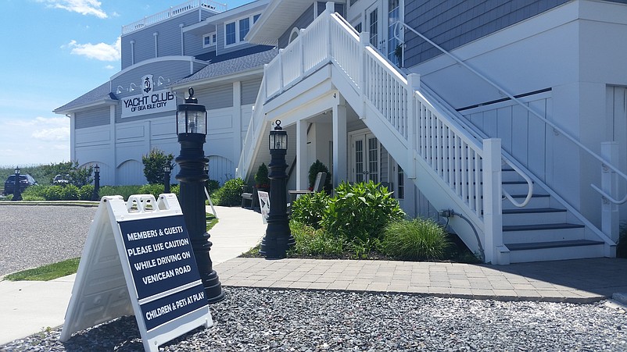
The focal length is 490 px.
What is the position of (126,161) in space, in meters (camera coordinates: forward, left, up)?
(28.88, 11.13, 0.84)

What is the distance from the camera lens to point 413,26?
11.1 m

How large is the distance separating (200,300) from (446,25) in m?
8.08

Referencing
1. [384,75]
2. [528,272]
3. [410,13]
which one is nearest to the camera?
[528,272]

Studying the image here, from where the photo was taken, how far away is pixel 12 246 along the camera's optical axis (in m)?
9.58

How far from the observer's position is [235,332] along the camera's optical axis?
4023 millimetres

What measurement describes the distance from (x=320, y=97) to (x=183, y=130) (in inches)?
248

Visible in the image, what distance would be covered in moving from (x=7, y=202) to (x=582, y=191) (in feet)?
86.2

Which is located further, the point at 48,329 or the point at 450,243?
the point at 450,243

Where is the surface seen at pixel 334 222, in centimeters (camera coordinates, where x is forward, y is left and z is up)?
(768, -33, -74)

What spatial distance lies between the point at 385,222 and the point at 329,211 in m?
0.94

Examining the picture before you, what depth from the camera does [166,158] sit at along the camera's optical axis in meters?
23.7

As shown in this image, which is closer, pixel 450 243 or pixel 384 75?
pixel 450 243

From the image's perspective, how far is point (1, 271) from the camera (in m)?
7.07

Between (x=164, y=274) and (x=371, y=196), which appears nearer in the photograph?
(x=164, y=274)

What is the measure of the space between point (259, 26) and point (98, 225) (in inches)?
619

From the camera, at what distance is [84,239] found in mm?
10398

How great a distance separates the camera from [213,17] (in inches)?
1072

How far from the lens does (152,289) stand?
3.79m

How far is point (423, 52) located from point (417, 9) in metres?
1.00

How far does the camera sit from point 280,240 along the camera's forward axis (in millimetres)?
7199

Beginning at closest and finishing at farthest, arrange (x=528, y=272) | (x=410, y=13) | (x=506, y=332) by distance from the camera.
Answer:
(x=506, y=332), (x=528, y=272), (x=410, y=13)

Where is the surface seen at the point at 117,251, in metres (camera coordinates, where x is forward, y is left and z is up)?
(4.09, 1.65, -0.64)
